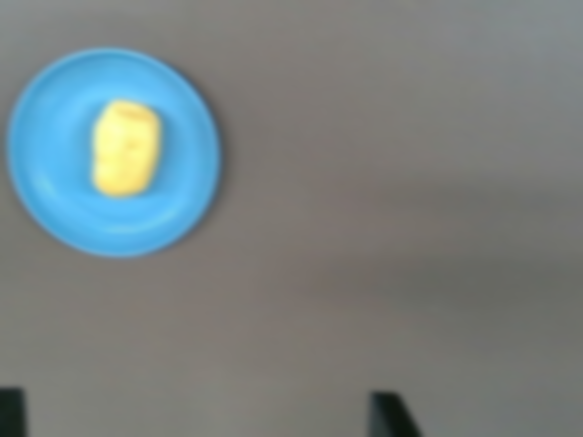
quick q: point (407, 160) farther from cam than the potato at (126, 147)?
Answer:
Yes
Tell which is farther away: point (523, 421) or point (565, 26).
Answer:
point (523, 421)
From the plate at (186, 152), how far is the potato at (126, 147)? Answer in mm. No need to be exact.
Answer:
69
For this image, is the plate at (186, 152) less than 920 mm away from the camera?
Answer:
Yes
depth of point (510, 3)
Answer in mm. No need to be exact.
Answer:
553
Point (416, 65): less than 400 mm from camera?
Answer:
No
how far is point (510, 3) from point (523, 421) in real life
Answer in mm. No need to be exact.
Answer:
448
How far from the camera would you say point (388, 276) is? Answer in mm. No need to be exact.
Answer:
620
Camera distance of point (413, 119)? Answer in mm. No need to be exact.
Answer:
576
